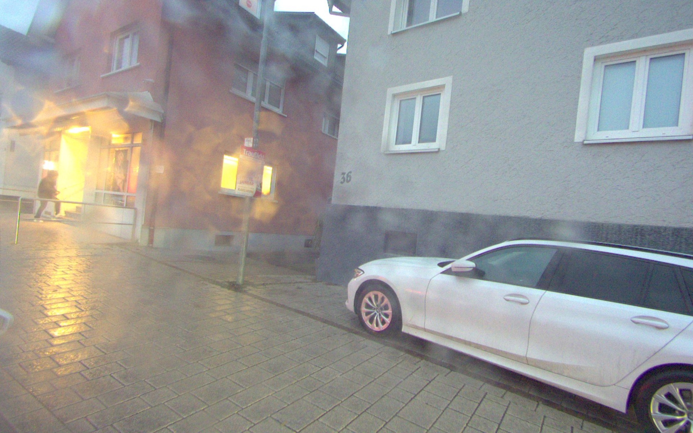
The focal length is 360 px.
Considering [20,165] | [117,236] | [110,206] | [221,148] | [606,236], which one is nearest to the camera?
[606,236]

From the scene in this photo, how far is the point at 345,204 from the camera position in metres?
7.70

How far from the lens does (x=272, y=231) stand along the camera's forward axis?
13.5 meters

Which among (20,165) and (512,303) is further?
(20,165)

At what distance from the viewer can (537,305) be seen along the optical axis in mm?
3251

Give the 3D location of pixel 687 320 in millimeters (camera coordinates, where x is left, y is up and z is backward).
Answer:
(-2532, -675, -2655)

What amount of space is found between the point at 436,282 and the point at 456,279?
0.73 ft

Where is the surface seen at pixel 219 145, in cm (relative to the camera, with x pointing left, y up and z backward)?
(408, 244, -1127)

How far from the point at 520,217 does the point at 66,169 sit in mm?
14610

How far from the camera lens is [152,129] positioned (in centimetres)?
957

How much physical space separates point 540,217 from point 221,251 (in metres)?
9.53

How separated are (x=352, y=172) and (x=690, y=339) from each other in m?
5.88

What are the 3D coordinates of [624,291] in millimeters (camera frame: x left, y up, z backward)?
(-2259, -514, -2907)

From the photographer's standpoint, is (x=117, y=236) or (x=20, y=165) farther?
(x=20, y=165)

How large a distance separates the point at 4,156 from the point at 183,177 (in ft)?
42.9

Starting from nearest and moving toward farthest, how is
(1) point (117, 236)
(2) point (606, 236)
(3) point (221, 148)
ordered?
(2) point (606, 236) → (1) point (117, 236) → (3) point (221, 148)

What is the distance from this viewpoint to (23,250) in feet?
23.3

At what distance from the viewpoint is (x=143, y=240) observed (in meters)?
9.64

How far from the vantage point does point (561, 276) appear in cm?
321

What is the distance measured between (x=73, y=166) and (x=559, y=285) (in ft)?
50.3

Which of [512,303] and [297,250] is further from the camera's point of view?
[297,250]

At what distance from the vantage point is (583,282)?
312 centimetres

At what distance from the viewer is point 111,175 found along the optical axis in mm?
11631
